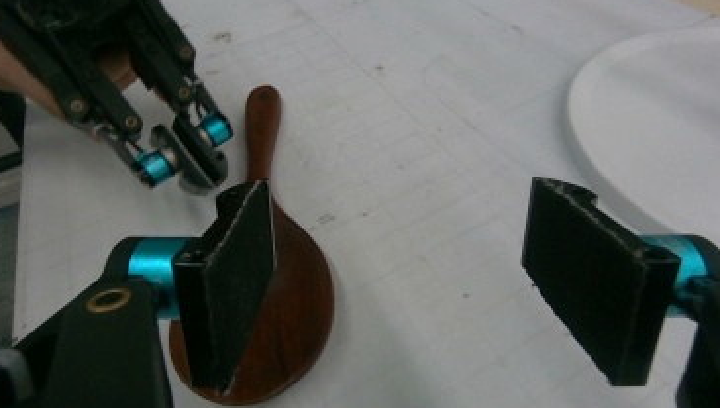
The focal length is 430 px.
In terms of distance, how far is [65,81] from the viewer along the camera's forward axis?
0.189 m

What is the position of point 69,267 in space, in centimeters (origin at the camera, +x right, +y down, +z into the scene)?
(-15.8, 3.5, 23.0)

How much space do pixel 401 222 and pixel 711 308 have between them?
0.167m

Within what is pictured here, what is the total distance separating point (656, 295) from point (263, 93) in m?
0.279

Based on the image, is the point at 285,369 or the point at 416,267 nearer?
the point at 285,369

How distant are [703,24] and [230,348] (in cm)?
40.4

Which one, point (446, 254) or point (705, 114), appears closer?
point (446, 254)

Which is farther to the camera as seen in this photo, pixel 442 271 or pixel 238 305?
pixel 442 271

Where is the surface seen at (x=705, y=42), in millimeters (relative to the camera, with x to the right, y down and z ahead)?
(232, -109, 284)

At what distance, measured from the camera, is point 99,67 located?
0.197 meters

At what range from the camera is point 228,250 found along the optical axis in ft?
0.250

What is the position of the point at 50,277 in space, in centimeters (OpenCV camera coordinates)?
(-16.7, 4.0, 22.7)

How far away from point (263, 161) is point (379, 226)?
0.286ft

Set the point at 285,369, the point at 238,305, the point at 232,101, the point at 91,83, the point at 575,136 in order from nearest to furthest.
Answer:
the point at 238,305 → the point at 285,369 → the point at 91,83 → the point at 575,136 → the point at 232,101

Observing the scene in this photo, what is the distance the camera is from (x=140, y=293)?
2.61 inches

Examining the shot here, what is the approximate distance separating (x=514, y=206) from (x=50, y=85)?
0.757ft

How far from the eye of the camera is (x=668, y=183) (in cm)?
21.3

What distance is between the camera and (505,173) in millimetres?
242

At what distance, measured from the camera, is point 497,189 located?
236 mm

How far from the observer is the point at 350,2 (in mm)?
398

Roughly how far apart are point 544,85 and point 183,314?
28.8cm

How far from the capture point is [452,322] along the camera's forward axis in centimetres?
19.0

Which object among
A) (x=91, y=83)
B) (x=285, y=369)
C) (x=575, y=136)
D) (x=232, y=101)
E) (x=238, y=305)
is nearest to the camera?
(x=238, y=305)
